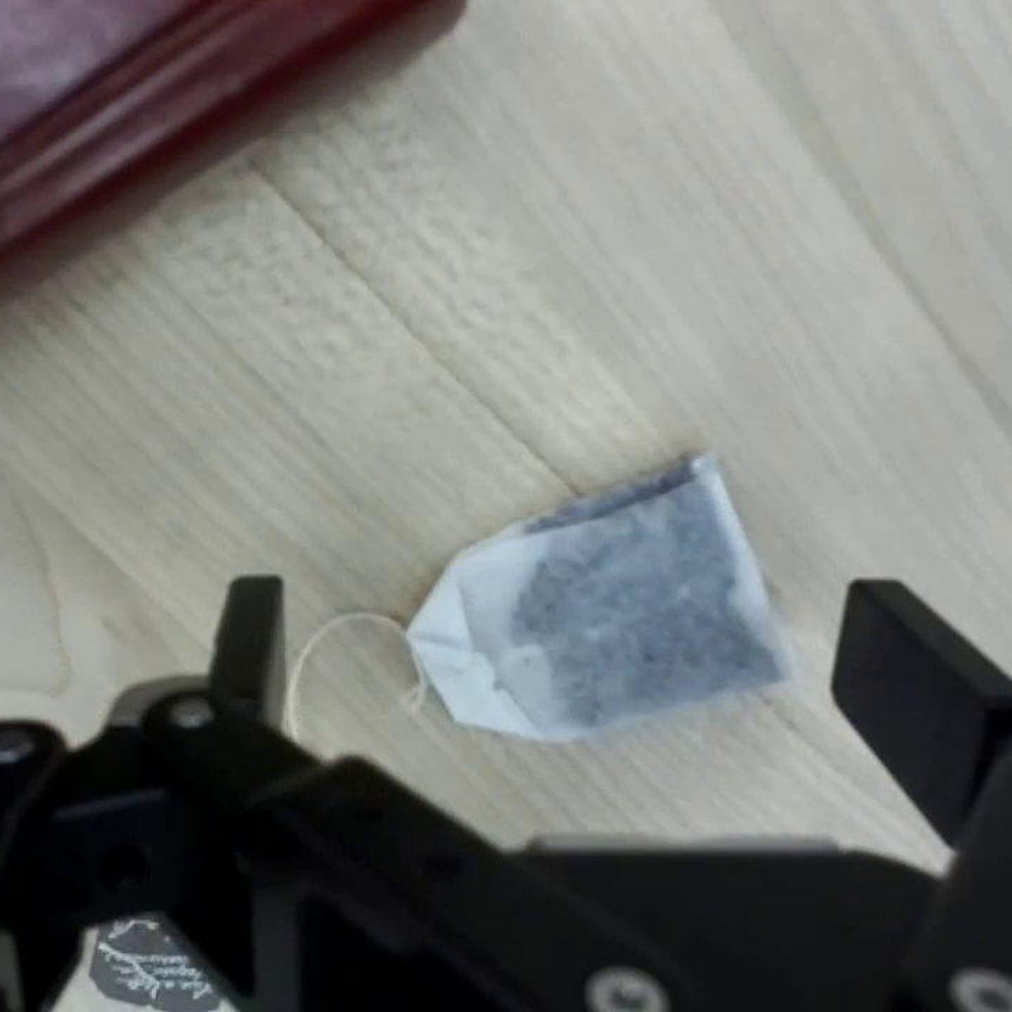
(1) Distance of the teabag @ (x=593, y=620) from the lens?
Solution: Looks like 0.177 m.
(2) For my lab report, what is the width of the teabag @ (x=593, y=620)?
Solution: Approximately 0.059 m.
